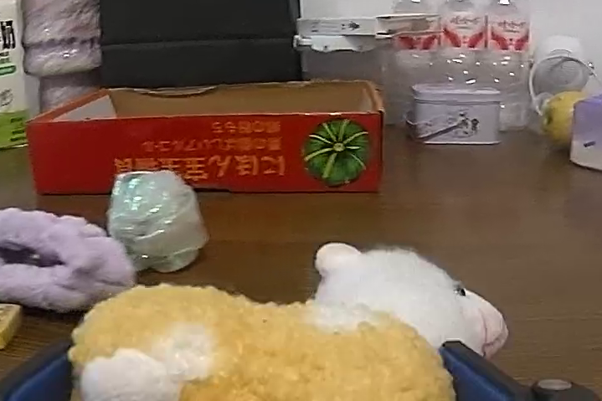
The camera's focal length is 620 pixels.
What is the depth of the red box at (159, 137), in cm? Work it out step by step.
True span ~ 32.7 cm
Endpoints: (28, 138), (382, 136)
Span in pixels = sqrt((382 - 28)**2 + (138 - 136)**2) = 354 px
Distance from the camera = focal length * true span / span in pixels = 620 * 32.7 / 354 = 57.3 cm
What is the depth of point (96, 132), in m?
0.554
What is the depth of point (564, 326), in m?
0.307
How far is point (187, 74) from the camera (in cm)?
78.2
